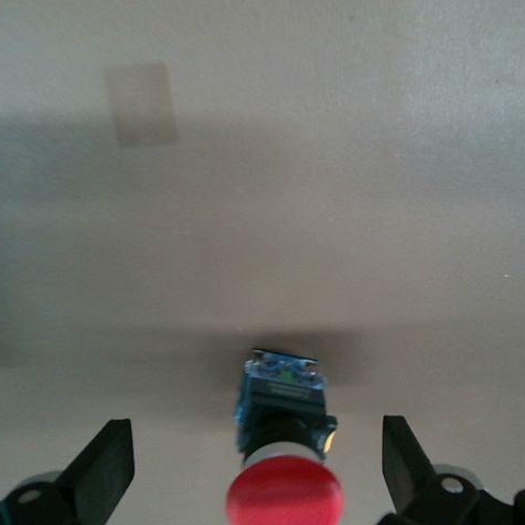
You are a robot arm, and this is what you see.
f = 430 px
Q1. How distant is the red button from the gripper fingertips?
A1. 3.9 cm.

